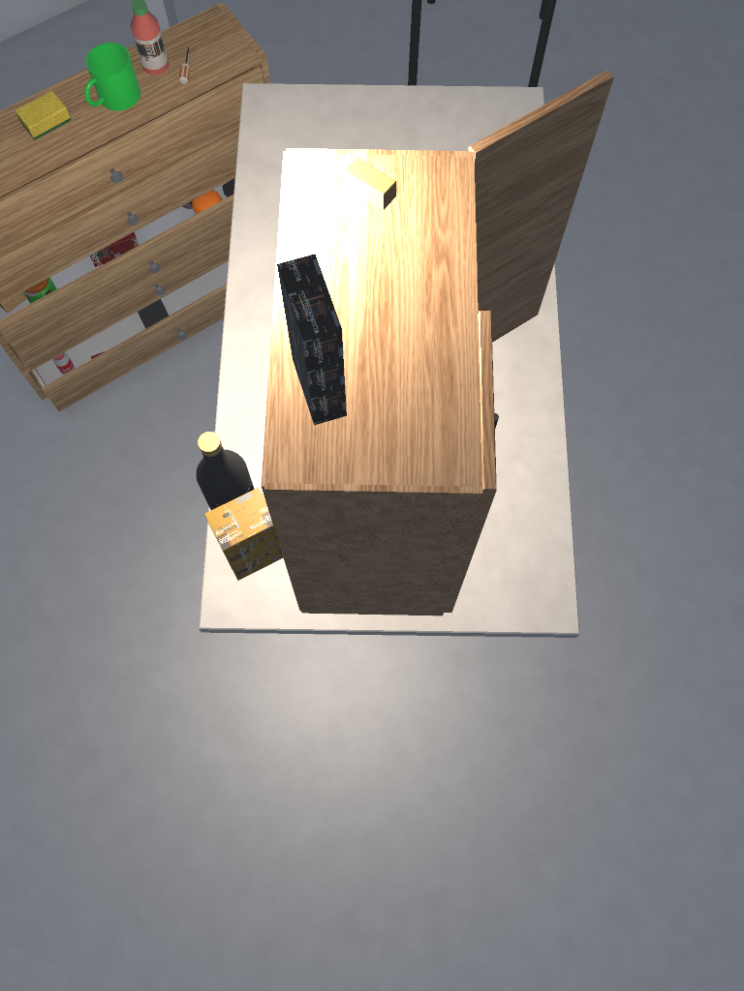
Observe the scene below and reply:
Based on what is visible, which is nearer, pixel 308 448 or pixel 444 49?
pixel 308 448

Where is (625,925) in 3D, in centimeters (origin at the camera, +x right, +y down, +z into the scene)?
(58.2, 99.0, 211.0)

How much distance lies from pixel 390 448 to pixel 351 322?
0.158 meters

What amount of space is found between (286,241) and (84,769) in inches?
64.12

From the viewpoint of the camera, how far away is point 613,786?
2.217 metres

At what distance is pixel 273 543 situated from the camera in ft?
4.649

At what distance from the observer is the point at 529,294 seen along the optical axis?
1.561 m

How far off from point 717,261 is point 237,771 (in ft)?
6.542

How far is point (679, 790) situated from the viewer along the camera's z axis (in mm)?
2214

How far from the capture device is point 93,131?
195.6cm

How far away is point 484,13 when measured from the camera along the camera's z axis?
121.37 inches

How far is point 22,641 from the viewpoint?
2.338 meters

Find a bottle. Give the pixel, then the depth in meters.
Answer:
(221, 472), 1.308 meters

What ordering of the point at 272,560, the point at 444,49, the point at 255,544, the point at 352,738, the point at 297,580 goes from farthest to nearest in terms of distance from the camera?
the point at 444,49
the point at 352,738
the point at 272,560
the point at 255,544
the point at 297,580

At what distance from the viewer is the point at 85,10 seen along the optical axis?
10.117 feet

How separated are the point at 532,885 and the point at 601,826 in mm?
215

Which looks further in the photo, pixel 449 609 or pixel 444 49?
pixel 444 49

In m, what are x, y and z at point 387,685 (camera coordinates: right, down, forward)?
(0.038, 0.477, 2.300)
